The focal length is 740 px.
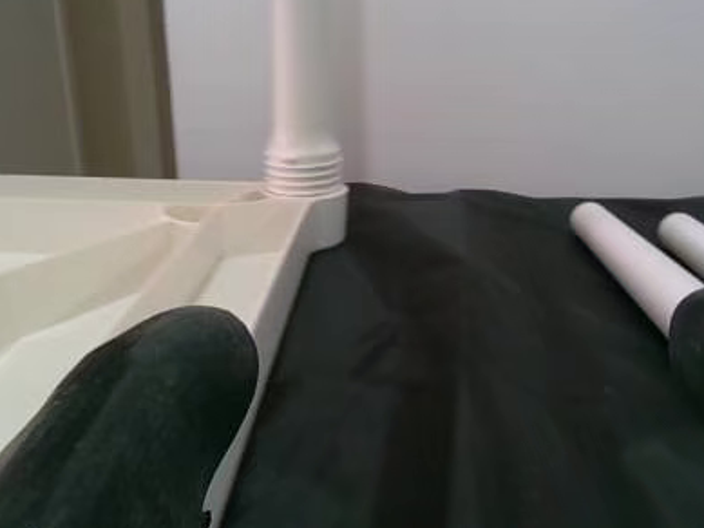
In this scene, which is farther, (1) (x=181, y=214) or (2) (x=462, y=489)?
(1) (x=181, y=214)

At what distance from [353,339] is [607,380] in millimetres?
127

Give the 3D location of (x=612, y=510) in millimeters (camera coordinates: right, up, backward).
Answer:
(90, -85, -248)

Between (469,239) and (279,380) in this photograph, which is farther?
(469,239)

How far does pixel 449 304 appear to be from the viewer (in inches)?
16.32

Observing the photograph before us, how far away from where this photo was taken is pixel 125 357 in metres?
0.081

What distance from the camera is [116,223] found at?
0.411 metres

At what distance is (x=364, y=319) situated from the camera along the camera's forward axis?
1.309 ft

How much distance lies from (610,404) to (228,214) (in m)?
0.232

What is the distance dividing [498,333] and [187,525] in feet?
1.037

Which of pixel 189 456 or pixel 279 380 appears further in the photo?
pixel 279 380

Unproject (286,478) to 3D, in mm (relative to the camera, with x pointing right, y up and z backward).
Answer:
(-24, -78, -270)

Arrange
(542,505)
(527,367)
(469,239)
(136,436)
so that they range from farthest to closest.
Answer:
(469,239), (527,367), (542,505), (136,436)

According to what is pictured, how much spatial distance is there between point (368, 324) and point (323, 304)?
0.036 m

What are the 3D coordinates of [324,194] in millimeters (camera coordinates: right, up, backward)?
(-17, 45, -472)

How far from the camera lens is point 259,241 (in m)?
0.429

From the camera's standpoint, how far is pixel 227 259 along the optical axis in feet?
1.365

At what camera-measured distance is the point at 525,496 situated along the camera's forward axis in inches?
10.10

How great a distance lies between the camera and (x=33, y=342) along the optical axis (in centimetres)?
34.5

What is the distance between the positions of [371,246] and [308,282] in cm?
6.7

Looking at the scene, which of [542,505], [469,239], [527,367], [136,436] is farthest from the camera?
[469,239]

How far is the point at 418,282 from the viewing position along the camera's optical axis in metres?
0.446

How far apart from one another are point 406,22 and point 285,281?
31.3cm
